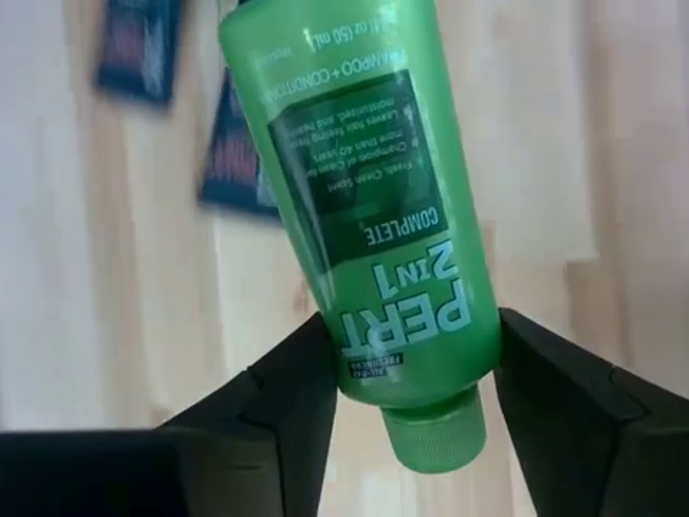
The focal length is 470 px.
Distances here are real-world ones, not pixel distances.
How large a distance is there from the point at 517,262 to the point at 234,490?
181mm

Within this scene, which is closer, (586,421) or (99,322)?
(586,421)

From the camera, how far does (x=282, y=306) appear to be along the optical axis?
0.760 ft

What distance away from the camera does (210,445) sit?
1.67 inches

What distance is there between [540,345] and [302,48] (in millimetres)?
65

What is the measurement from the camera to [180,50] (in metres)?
0.241

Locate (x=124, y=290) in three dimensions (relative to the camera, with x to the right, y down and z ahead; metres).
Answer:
(-0.114, 0.017, 0.253)

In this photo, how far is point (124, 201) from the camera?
9.90 inches

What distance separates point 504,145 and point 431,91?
0.453ft

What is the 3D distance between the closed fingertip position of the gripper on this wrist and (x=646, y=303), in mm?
140

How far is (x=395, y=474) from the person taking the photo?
0.720ft

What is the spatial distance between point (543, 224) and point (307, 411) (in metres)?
0.163

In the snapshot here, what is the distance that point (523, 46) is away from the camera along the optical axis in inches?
7.93

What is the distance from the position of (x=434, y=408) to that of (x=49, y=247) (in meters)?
0.248

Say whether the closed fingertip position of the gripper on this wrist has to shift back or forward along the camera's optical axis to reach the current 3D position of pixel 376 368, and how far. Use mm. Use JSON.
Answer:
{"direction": "back", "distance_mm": 19}

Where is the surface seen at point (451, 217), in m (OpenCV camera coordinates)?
(0.020, -0.007, 0.084)

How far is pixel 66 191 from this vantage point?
260 mm

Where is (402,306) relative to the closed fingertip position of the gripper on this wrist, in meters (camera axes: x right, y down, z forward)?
(-0.008, -0.009, -0.023)

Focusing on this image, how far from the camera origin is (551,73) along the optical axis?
19.9 centimetres

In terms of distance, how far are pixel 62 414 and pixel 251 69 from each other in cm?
25.6

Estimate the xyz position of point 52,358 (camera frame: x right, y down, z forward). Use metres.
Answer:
(-0.157, 0.054, 0.264)

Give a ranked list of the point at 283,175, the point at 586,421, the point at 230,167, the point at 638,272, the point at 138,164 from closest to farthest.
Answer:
the point at 586,421
the point at 283,175
the point at 638,272
the point at 230,167
the point at 138,164

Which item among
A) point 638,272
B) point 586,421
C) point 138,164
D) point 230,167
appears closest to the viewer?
point 586,421

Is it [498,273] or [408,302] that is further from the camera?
[498,273]

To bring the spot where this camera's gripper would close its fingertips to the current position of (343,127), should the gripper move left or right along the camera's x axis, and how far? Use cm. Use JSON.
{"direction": "left", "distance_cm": 1.9}

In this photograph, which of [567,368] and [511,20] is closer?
[567,368]

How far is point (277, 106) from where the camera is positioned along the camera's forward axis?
80 mm
